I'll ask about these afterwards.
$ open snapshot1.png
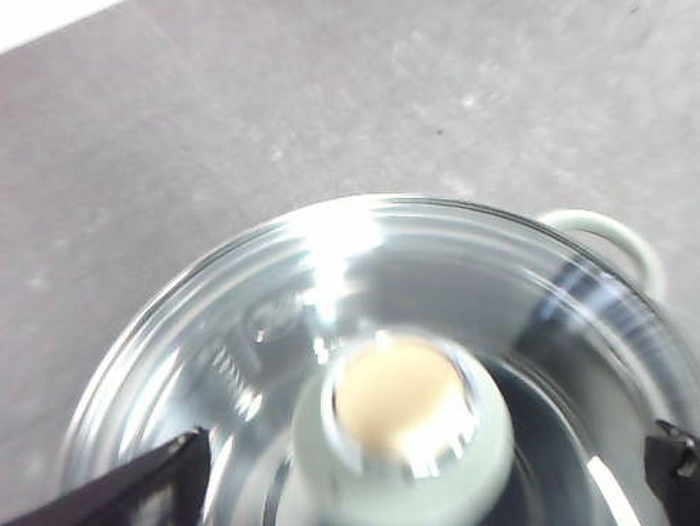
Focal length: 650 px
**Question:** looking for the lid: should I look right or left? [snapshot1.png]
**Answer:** Right.

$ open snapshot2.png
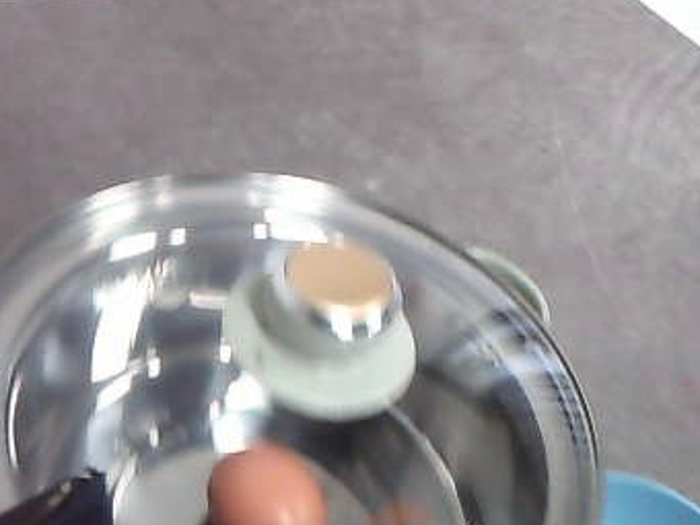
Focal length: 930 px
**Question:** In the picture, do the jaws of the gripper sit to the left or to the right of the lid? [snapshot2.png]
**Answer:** Right.

